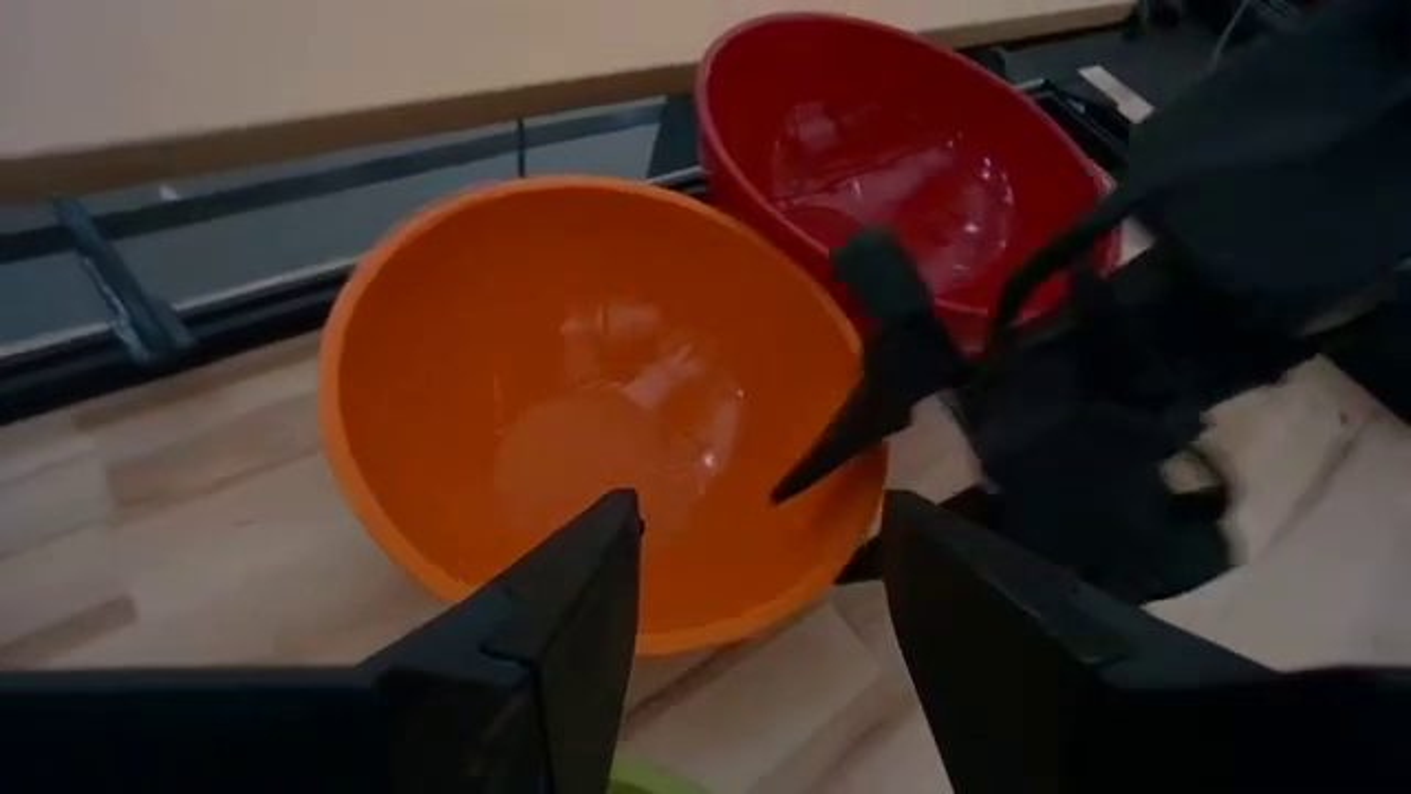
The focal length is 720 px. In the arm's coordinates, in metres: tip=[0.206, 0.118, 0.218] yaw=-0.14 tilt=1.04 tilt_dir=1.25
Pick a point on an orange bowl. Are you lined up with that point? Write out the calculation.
Orange bowl: at (585, 345)
Going straight down, the gripper lands at: (570, 791)
Error right in the picture ≈ -0.023 m (as if seen from straight overhead; perspective puts the point's pixel right of the landing spot)
Error up in the picture ≈ 0.189 m
Picture right, in the arm's axes = (cos(yaw), sin(yaw)) = (cos(-0.14), sin(-0.14)) = (0.990, -0.140)
Picture up, in the arm's axes = (-sin(yaw), cos(yaw)) = (0.140, 0.990)
Move = error right × picture right + error up × picture up = -0.023 × (0.990, -0.140) + 0.189 × (0.140, 0.990) = (0.004, 0.190) m
Target = tip + move = (0.206, 0.118) + (0.004, 0.190) = (0.210, 0.308) m
Length of the move = √(0.004² + 0.190²) = 0.190 m
Lined up (within 0.02 m)? 0.190 ≥ 0.02, so no
